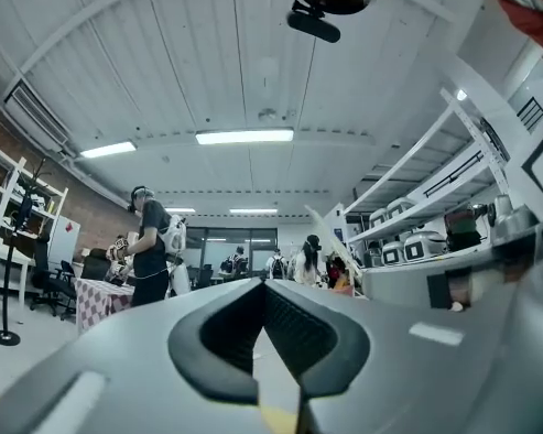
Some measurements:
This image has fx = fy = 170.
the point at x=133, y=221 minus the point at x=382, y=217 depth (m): 2.51
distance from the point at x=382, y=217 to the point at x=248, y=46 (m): 2.27
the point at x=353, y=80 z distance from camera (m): 1.40
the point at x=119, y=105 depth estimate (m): 1.38
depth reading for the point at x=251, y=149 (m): 2.52
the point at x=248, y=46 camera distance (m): 1.07
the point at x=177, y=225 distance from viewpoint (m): 1.17
